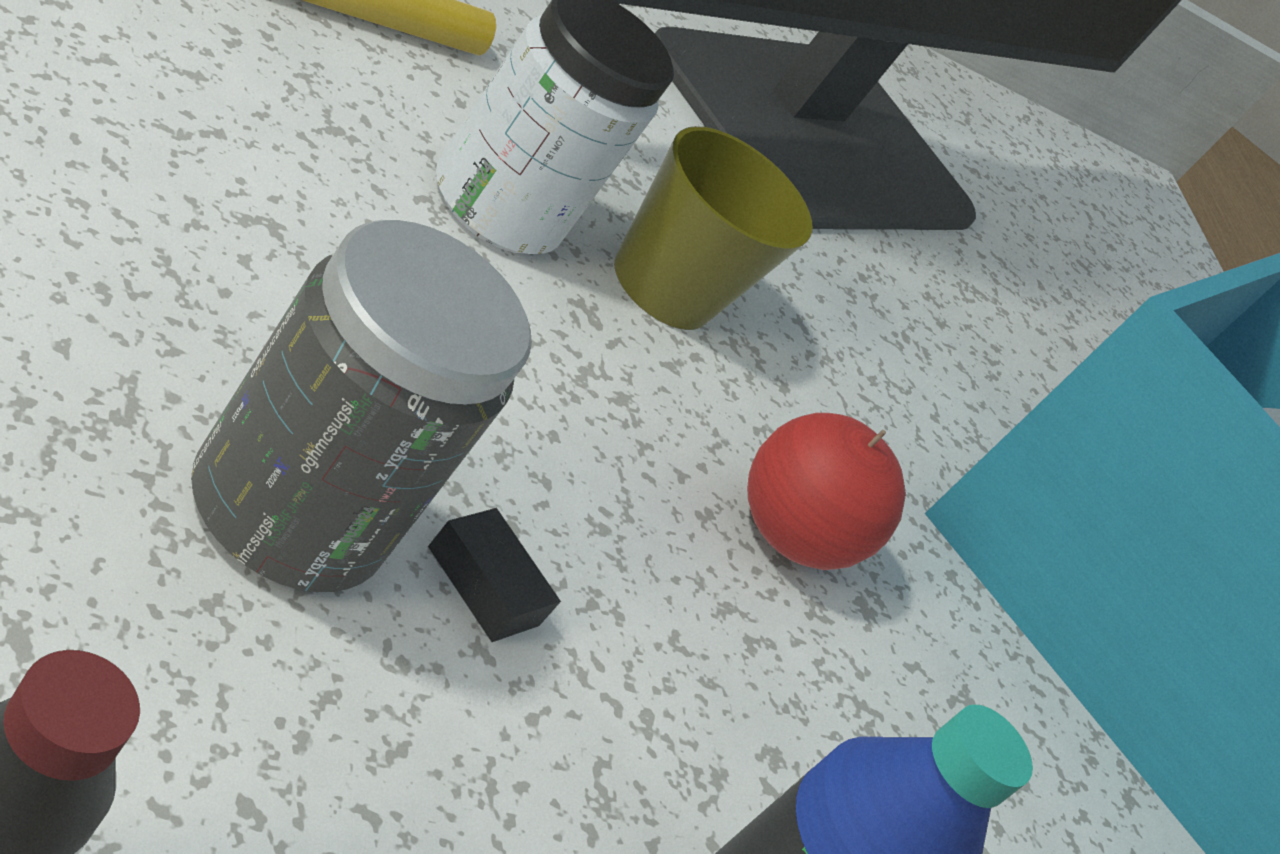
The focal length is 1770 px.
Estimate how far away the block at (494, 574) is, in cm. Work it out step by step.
Physical size: about 5.2 cm
Endpoints: (457, 518), (530, 628)
Size in the image = sqrt((530 - 457)^2 + (628 - 518)^2) = 132 px
Distance from the camera = focal length * physical size / size in the image = 1770 * 5.2 / 132 = 69.7 cm
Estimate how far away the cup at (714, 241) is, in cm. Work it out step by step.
Physical size: about 10.3 cm
Endpoints: (672, 326), (759, 153)
Size in the image = sqrt((759 - 672)^2 + (326 - 153)^2) = 194 px
Distance from the camera = focal length * physical size / size in the image = 1770 * 10.3 / 194 = 94.0 cm
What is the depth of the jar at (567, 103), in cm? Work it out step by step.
Physical size: about 13.0 cm
Endpoints: (479, 237), (629, 12)
Size in the image = sqrt((629 - 479)^2 + (237 - 12)^2) = 270 px
Distance from the camera = focal length * physical size / size in the image = 1770 * 13.0 / 270 = 85.2 cm
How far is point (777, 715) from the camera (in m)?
0.757
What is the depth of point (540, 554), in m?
0.740
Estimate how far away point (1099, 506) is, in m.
0.867
